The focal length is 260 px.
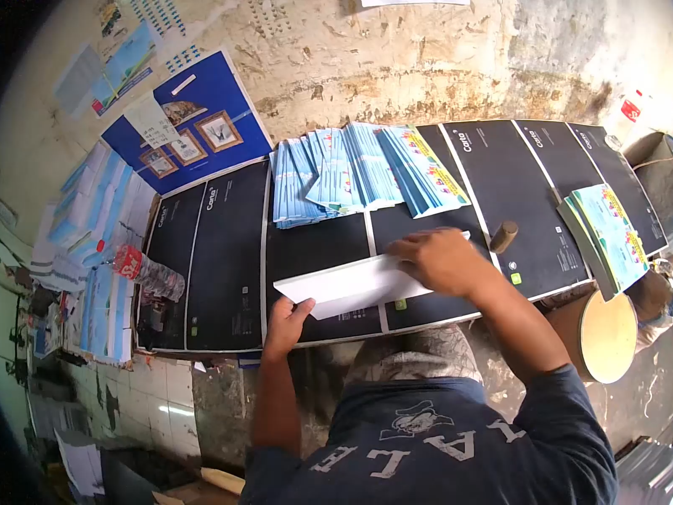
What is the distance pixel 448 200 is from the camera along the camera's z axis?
0.567m

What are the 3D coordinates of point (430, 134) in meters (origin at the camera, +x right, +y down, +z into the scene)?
(0.286, -0.372, 0.714)

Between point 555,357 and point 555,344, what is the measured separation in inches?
0.75

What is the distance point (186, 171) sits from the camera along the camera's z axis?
2.774 ft

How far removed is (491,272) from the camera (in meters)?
0.277

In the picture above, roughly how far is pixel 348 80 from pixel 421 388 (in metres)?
0.780

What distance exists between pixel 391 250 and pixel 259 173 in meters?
0.633

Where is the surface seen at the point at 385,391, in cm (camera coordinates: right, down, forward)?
(9.4, 28.9, 47.6)

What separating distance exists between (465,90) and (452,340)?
725 millimetres

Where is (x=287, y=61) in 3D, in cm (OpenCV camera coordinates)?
(-14.5, -49.5, 53.6)

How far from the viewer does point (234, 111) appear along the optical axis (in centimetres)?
65.2

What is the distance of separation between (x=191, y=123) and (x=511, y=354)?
967mm

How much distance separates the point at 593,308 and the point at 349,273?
90.1cm

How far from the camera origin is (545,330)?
9.58 inches

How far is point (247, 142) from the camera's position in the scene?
0.777m

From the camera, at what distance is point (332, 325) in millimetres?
571

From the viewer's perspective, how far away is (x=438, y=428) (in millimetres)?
254

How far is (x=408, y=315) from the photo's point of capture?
0.544 metres
